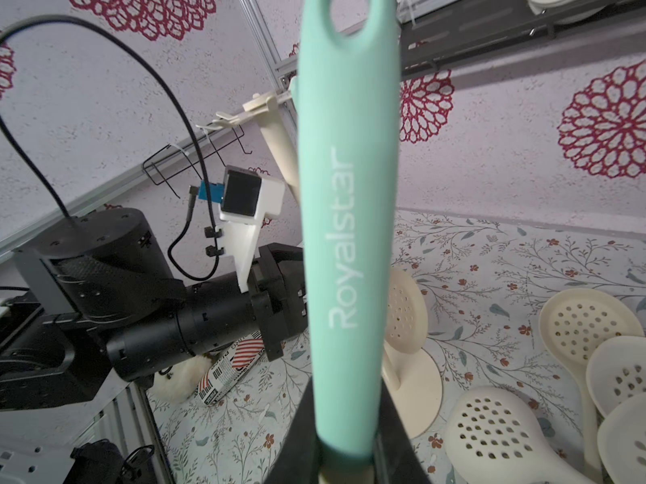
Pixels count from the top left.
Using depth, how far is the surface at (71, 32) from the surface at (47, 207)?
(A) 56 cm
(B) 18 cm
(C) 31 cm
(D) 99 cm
C

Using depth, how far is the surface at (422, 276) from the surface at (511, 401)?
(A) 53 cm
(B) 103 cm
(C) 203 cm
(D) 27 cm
D

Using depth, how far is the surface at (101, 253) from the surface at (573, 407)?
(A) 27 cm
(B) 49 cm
B

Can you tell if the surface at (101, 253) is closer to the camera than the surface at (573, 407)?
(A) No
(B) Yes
B

